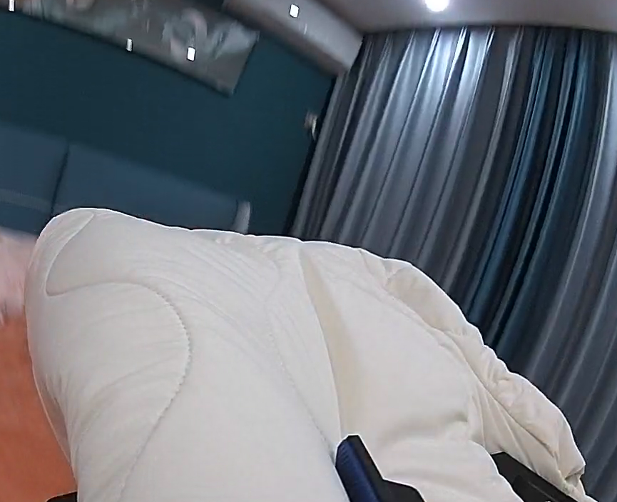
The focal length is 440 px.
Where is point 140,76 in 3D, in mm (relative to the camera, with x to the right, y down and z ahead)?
(-769, -884, 1923)

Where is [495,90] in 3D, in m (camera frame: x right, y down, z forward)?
(0.899, -0.781, 1.855)

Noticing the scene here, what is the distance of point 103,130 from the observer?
6.030ft

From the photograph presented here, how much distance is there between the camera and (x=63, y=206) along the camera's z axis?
1.674m

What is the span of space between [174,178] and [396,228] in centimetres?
109.3

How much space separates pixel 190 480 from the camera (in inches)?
2.56

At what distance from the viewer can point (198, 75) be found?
214.2cm

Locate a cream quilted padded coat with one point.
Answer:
(199, 335)

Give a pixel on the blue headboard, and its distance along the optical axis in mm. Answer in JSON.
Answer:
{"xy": [13, 171], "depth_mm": 1507}

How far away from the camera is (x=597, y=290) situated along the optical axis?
1.310 meters

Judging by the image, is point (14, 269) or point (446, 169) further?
point (446, 169)

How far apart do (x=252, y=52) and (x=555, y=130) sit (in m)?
1.629

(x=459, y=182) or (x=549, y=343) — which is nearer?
(x=549, y=343)

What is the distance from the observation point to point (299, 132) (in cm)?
267.6

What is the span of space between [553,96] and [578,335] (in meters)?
1.009

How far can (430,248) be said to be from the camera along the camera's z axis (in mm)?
1903

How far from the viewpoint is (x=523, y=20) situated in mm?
1761

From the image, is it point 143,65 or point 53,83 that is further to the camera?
point 143,65

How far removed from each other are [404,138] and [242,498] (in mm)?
2287
